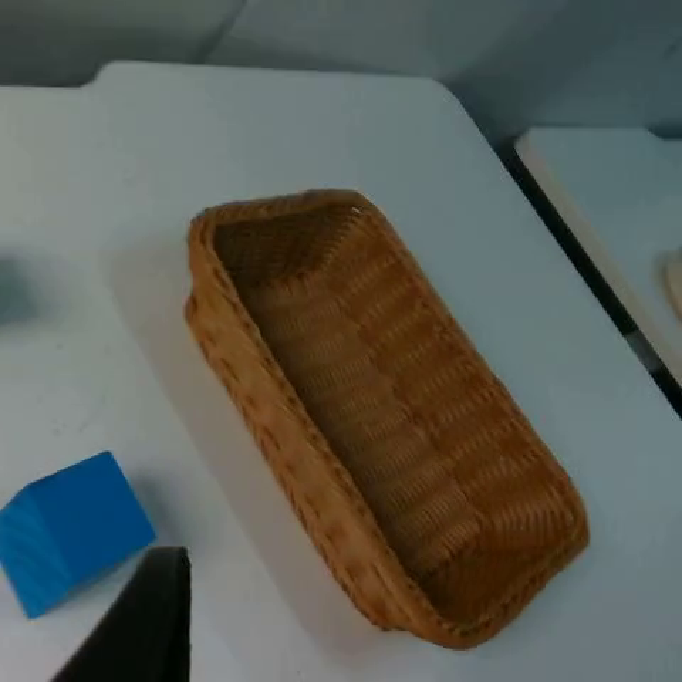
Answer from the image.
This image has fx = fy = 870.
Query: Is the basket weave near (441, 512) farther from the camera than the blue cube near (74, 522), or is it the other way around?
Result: basket weave
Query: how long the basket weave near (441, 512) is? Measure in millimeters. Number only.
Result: 298
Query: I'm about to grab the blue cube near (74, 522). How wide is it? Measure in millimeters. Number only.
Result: 68
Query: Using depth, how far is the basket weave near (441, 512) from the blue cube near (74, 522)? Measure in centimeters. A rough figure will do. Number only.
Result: 30
